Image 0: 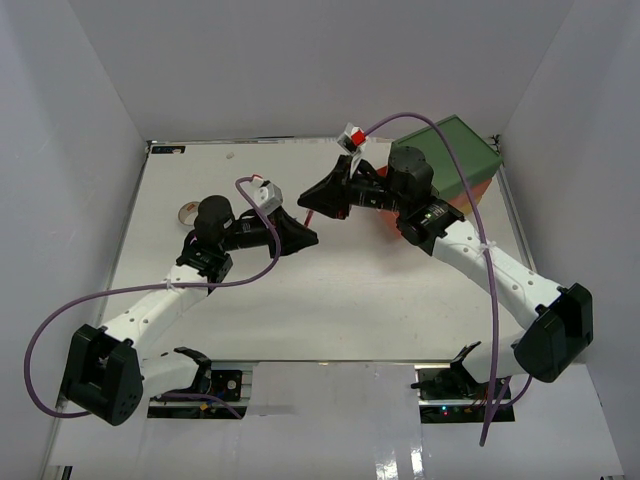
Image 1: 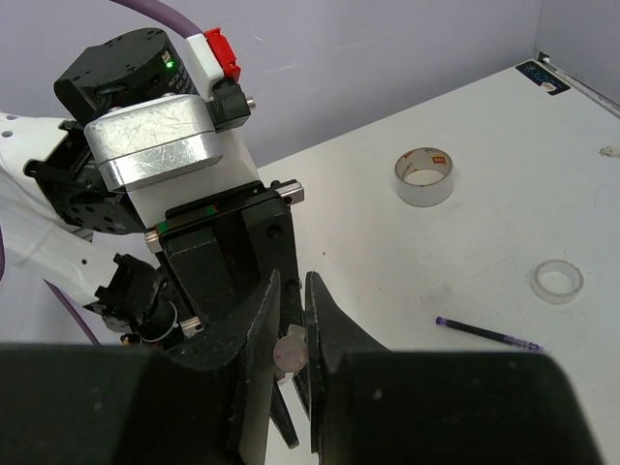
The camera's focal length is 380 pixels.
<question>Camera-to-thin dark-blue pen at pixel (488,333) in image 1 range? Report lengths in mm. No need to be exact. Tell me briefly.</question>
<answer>429 millimetres, roughly.</answer>
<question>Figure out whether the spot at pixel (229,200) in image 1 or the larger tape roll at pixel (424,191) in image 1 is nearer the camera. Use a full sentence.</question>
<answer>The closer one is the spot at pixel (229,200) in image 1.</answer>
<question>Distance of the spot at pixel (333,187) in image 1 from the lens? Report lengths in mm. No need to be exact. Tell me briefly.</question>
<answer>Approximately 631 millimetres.</answer>
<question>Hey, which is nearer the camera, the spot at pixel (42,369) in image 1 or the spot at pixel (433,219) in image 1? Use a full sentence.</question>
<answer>The spot at pixel (42,369) in image 1 is the nearer one.</answer>
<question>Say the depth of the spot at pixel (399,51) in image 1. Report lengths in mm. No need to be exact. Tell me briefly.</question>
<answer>Its depth is about 686 millimetres.</answer>
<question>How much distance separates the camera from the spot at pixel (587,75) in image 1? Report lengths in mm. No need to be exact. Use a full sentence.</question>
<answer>The spot at pixel (587,75) in image 1 sits about 644 millimetres away.</answer>
